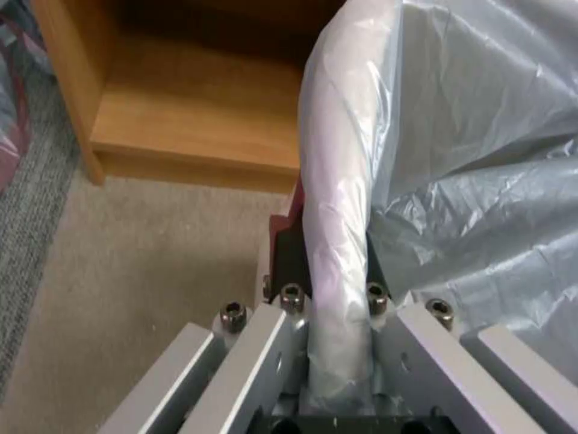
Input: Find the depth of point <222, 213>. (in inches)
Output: 18.7
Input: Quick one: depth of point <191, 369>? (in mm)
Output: 77
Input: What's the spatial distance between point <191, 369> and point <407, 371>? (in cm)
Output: 5.9
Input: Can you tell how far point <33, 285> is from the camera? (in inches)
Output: 14.3
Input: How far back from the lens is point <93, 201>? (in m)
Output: 0.427
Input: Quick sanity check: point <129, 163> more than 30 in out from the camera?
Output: No
